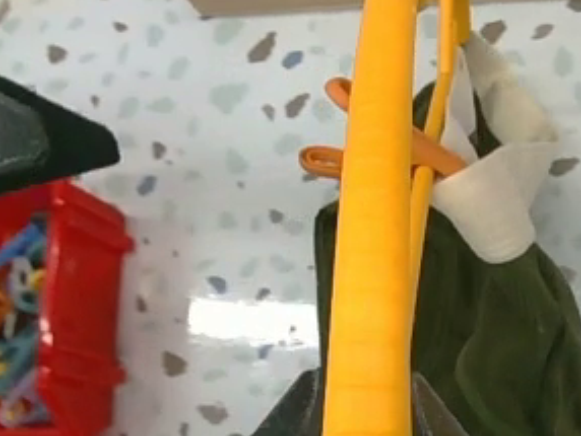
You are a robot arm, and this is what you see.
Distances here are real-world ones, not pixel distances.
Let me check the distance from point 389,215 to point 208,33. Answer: Close to 49.8 centimeters.
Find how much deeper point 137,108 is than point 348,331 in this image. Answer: Just about 48.9 centimeters.
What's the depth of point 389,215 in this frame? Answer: Depth: 11.6 centimeters.
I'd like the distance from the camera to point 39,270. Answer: It's about 53.2 centimeters away.
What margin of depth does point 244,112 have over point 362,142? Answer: Point 244,112 is farther by 43.3 centimeters.
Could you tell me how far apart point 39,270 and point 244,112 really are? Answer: I'd say 17.0 centimeters.
